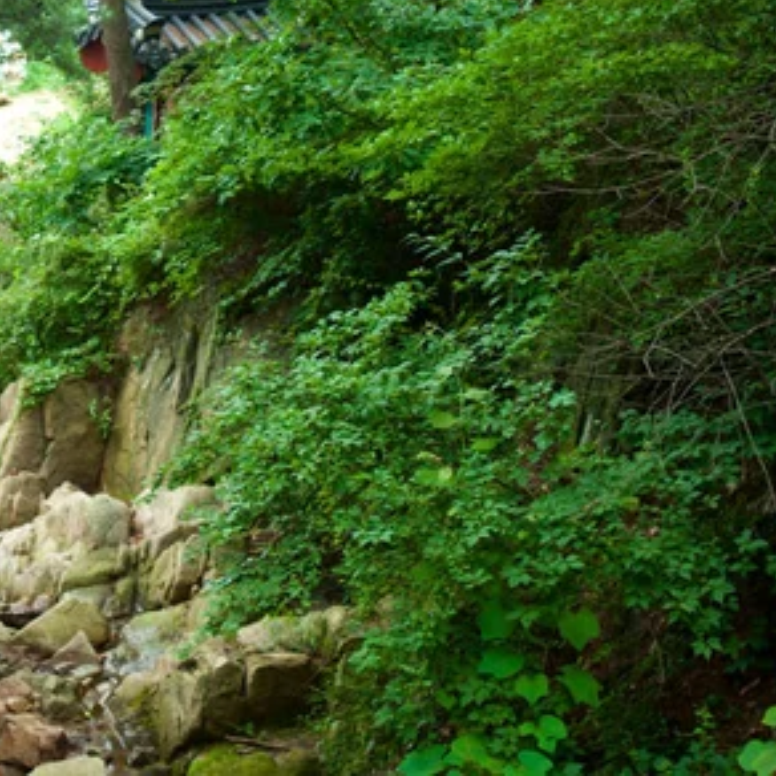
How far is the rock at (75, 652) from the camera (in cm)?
1017.2
